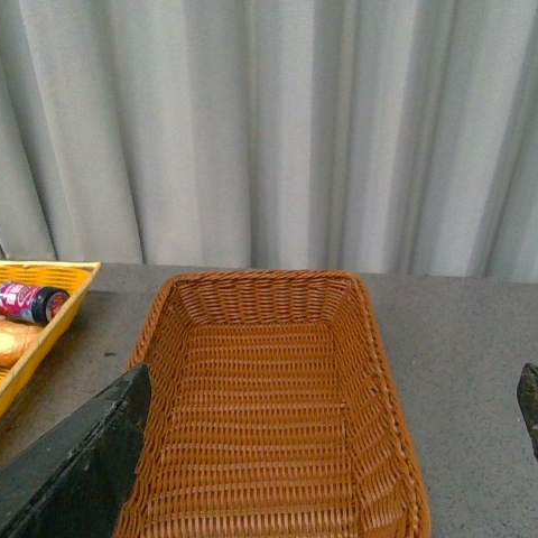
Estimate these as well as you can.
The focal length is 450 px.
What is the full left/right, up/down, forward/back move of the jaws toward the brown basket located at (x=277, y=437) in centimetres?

left by 1.9 centimetres / down by 26.0 centimetres / forward by 19.9 centimetres

